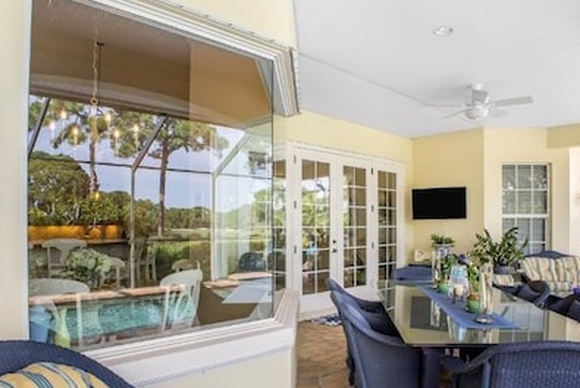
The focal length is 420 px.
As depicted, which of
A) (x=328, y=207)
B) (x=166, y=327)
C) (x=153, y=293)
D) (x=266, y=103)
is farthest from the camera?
(x=328, y=207)

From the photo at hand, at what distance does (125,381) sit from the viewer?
1831mm

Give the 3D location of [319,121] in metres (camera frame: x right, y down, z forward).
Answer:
(0.43, -1.04, 6.12)

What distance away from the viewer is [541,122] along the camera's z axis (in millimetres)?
6544

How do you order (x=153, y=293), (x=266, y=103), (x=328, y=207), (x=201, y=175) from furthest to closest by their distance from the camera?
(x=328, y=207)
(x=201, y=175)
(x=266, y=103)
(x=153, y=293)

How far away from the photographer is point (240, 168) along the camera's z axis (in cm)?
438

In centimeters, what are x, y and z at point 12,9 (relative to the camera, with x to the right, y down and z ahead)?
(-112, -74, 176)

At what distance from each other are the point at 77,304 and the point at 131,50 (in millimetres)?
1967

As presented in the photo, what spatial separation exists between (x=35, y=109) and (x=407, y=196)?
6.47m

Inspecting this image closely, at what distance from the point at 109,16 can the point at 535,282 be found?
4.52 metres

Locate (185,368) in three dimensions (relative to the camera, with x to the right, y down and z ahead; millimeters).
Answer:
(-534, 899, 2116)

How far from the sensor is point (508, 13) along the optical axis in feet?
10.7

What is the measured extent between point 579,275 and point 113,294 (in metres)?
6.43

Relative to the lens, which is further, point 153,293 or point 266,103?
point 266,103

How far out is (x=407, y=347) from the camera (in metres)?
2.56

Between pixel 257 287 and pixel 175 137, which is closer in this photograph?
pixel 257 287

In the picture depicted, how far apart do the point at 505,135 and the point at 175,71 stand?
561cm

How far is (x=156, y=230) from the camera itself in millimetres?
5173

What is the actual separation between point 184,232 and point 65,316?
102 inches

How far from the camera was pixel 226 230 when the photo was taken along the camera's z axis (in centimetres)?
421

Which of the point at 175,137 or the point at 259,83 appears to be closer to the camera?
the point at 259,83

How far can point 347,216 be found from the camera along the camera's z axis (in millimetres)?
6473

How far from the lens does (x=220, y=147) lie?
15.3 ft
